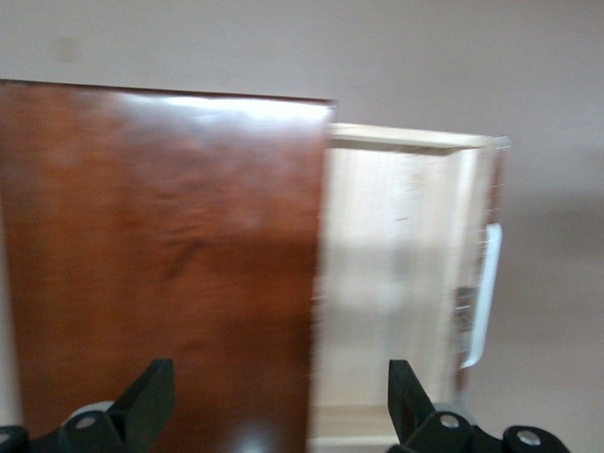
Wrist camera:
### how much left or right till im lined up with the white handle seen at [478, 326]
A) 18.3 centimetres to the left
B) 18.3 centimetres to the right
B) 18.3 centimetres to the right

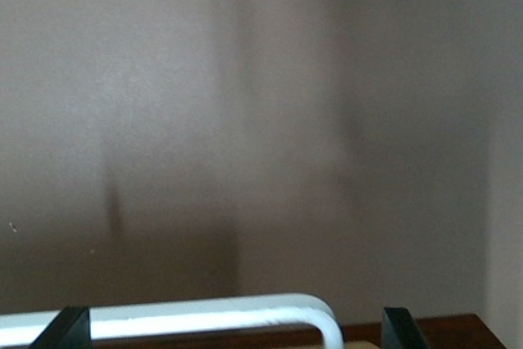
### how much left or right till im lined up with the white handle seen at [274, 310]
1.3 centimetres to the right

